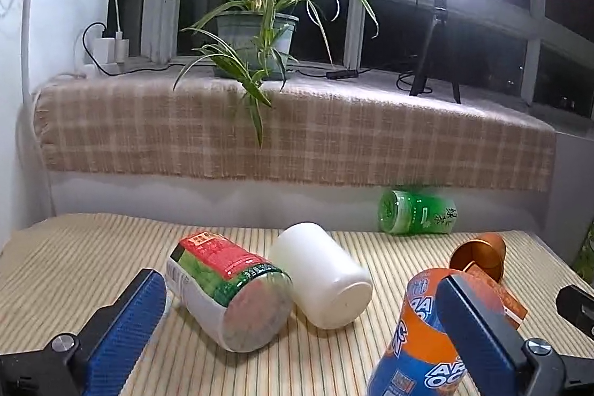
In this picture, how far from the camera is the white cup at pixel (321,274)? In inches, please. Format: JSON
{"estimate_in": 11.0}

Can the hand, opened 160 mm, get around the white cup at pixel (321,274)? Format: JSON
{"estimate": true}

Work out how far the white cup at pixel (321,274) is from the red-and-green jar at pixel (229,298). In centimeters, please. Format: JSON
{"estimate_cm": 8.9}

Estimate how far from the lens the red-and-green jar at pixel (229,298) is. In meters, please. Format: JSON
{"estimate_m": 0.223}

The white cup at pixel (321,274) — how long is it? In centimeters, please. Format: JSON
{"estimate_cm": 11.1}

